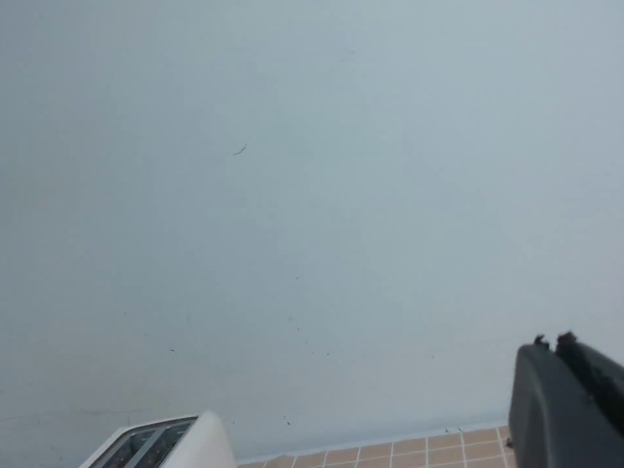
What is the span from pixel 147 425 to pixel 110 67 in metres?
0.457

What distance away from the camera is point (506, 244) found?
2.482 ft

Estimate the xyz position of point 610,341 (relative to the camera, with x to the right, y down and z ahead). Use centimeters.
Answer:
(38.8, 14.0, 76.1)

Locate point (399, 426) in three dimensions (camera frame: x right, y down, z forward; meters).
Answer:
(0.125, 0.275, 0.836)

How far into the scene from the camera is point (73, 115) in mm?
810

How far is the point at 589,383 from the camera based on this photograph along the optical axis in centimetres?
9.2

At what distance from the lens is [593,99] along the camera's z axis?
2.300 feet

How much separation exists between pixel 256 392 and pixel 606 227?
52.7 cm

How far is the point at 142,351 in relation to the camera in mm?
883

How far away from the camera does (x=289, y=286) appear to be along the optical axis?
82.0 centimetres

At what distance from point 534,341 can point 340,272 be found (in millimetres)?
271

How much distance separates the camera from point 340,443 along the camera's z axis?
2.810ft

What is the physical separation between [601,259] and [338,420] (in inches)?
16.49

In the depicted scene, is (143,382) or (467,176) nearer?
(467,176)

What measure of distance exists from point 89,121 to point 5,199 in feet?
0.591

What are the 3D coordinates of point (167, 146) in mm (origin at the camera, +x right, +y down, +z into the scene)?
(-195, -118, 801)

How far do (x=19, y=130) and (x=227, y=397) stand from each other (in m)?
0.478

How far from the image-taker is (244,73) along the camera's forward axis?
0.757 m

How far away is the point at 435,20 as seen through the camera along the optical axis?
0.702 metres

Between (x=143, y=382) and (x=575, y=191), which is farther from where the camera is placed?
(x=143, y=382)
